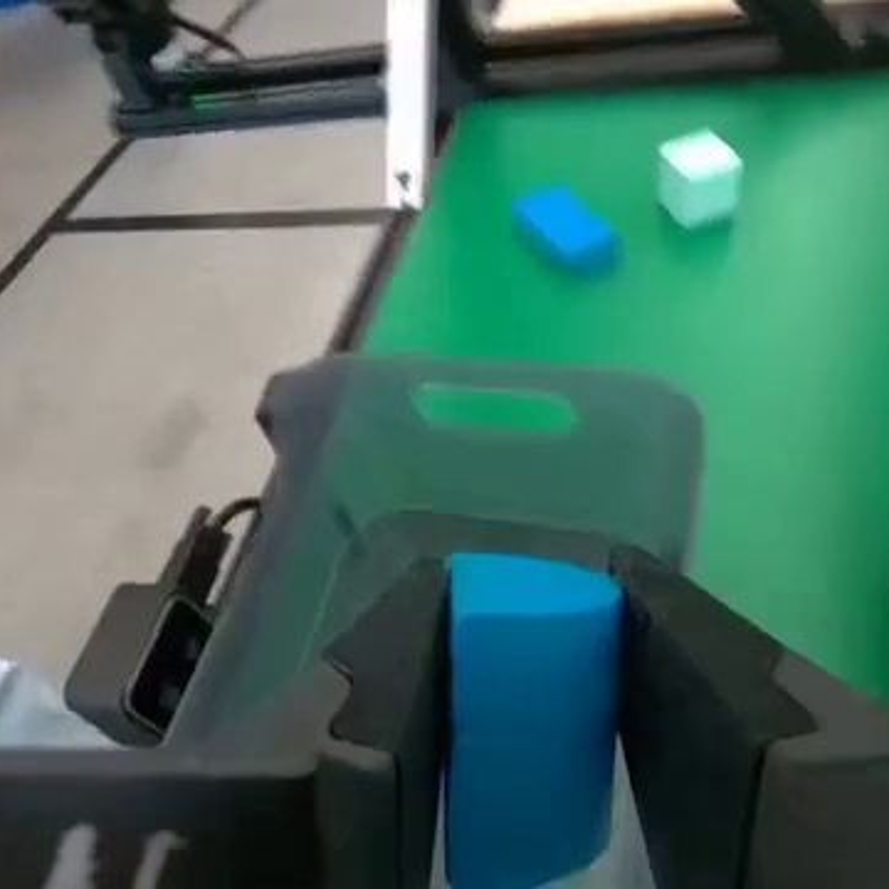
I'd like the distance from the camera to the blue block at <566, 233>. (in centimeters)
Its depth is about 39.5 cm.
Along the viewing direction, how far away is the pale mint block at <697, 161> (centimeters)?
Somewhere near 38.6 cm.
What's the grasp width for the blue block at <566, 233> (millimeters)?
34 mm, roughly.
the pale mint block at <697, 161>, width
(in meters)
I'd put it at 0.037 m.
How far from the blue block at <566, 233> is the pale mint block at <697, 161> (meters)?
The distance is about 0.071 m.
